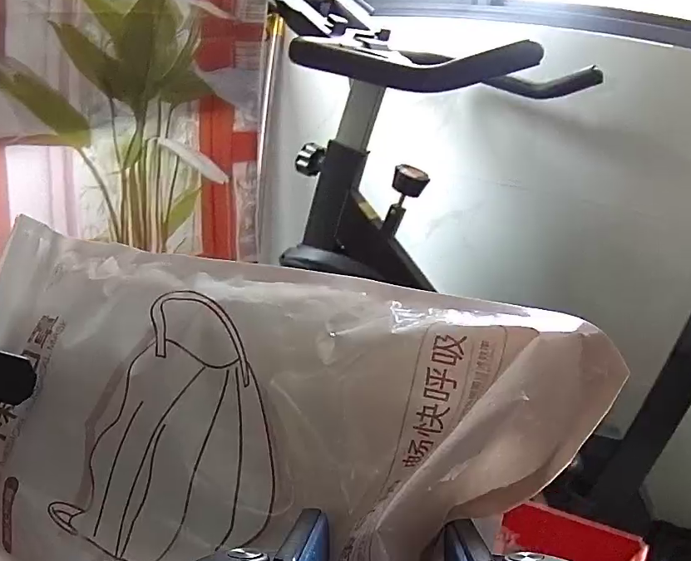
Operator: is the spot at x=557, y=514 closer than 63 centimeters to the camera
Answer yes or no.
Robot: Yes
Operator: how much further back is the spot at x=182, y=39 compared to the spot at x=389, y=473
Give it in cm.
Robot: 58.7
Operator: Along the viewing direction, how far away is the spot at x=687, y=558 (cm)?
Robot: 94.8
Operator: How much distance separates the camera from the spot at x=484, y=454 (cm)?
Robot: 12.9
